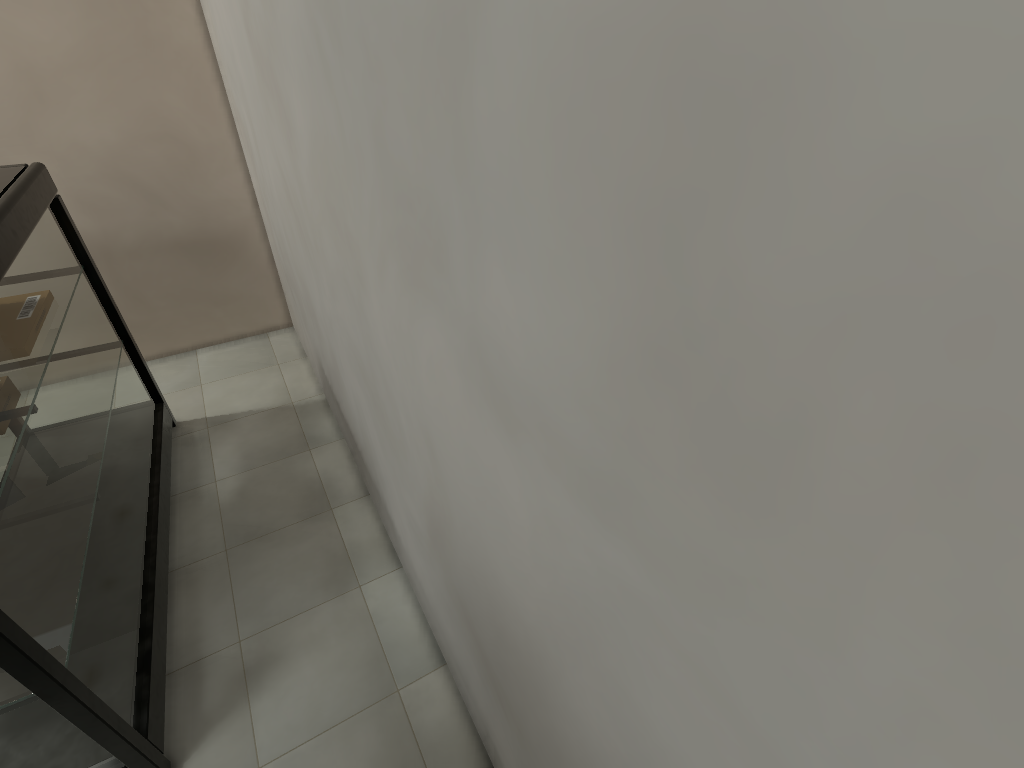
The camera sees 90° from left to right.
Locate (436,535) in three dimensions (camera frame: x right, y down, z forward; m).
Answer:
(-0.138, 0.277, 0.936)

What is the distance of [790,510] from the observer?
0.716 feet

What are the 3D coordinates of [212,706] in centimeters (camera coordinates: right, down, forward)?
(-73.3, 79.0, 125.3)

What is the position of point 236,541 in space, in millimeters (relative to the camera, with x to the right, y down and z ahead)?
(-878, 502, 1631)

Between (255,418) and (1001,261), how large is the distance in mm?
2306

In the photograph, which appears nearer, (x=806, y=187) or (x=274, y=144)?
(x=806, y=187)

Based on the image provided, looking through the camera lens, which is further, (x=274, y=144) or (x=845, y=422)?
(x=274, y=144)

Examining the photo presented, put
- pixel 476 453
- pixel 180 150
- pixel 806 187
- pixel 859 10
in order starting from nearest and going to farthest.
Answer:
pixel 859 10 < pixel 806 187 < pixel 476 453 < pixel 180 150

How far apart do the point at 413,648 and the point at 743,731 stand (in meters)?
1.252

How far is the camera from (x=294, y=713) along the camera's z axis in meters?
1.242

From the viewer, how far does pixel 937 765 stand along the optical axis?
0.635 feet

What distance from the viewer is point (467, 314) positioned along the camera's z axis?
477 mm

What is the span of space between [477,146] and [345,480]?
1.666 metres

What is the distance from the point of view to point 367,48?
19.68 inches

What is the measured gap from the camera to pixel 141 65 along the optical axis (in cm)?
188.0

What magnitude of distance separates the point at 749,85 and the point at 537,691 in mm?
687

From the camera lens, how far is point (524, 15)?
0.904 feet

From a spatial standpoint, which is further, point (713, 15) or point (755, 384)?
point (755, 384)

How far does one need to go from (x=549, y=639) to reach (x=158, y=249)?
95.99 inches

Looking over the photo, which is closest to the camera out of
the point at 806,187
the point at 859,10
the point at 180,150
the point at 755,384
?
the point at 859,10

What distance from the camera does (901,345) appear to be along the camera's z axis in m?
0.161

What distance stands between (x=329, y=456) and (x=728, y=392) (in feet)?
6.229

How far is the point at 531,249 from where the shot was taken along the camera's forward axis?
1.120ft
